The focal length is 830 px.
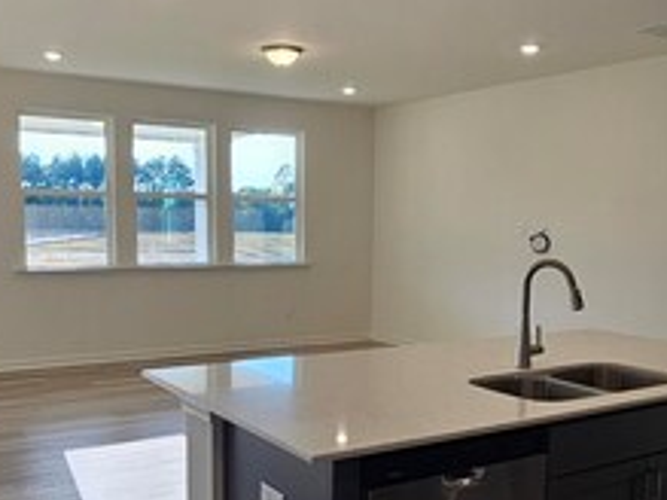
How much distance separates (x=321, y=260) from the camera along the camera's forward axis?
347 inches

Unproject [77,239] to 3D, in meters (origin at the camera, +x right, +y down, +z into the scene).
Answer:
(-2.27, -0.07, 7.48)

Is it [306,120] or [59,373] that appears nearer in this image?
[59,373]

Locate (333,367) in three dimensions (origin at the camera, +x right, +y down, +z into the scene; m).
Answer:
(0.00, 0.40, 2.78)

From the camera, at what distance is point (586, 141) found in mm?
6569

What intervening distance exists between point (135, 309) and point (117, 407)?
2030 mm

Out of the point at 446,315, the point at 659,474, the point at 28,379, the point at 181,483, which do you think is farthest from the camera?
the point at 446,315

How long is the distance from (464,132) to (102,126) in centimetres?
327

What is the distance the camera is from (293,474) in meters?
1.98

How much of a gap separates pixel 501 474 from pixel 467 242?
230 inches

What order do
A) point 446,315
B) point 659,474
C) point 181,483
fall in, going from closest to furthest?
point 659,474 < point 181,483 < point 446,315

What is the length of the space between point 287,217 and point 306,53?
283cm

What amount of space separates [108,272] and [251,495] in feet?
18.7

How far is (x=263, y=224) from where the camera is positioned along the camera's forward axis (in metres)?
8.54

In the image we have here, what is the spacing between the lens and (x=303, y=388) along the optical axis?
2421 millimetres

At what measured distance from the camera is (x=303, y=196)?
8.65 m

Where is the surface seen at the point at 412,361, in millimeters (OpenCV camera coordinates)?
(278, 396, 2896)

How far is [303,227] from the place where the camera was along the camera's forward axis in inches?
342

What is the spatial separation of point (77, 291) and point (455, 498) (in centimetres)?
599

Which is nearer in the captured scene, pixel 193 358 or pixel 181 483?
pixel 181 483

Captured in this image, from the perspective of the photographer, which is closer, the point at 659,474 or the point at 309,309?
the point at 659,474

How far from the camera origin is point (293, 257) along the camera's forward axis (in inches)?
344

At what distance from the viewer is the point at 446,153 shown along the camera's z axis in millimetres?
8082
